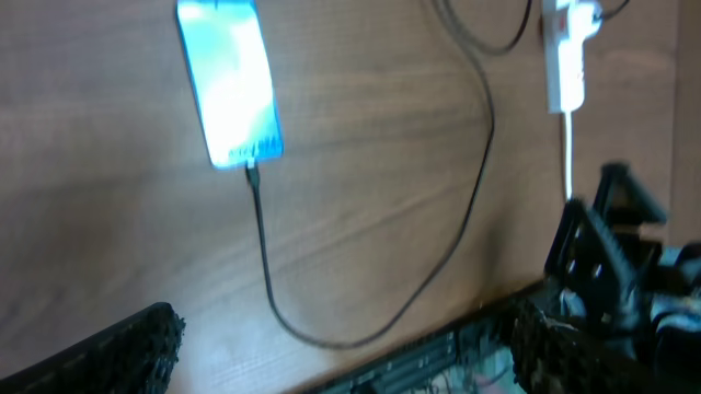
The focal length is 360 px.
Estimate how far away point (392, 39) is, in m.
0.439
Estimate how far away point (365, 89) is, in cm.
43.0
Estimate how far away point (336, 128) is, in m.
0.420
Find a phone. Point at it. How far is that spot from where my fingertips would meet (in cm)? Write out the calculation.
Where the fingertips would meet: pixel (348, 323), depth ~ 9.5 cm
Phone: pixel (220, 27), depth ~ 34.4 cm
Forward = object depth - fingertip depth = 34.4 - 9.5 = 24.9 cm
Right of the fingertips ~ -12.7 cm
Down from the fingertips ~ -19.9 cm
Straight-line distance = sqrt(forward**2 + right**2 + down**2) = sqrt(24.9**2 + (-12.7)**2 + (-19.9)**2) = 34.3 cm
